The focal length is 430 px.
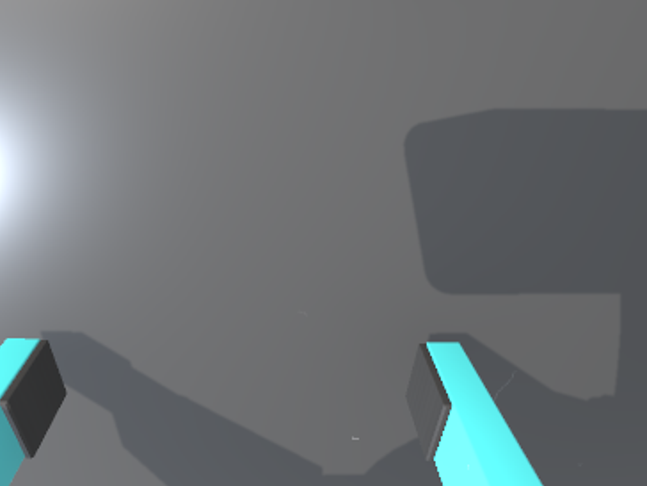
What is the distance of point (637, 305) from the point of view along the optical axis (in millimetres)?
130

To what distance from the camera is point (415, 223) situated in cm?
10.7

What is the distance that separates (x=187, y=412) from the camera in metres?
0.13

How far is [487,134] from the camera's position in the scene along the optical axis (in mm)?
97

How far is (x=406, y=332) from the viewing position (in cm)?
12.6

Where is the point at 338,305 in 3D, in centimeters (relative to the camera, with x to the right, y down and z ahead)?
(0.3, 1.7, 11.8)

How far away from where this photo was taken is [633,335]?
0.14 meters

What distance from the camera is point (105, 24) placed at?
2.99 inches

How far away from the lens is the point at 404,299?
119 mm

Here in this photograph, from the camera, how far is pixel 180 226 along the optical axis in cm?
9.9

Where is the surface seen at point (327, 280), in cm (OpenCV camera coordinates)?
(0.0, 1.0, 11.3)
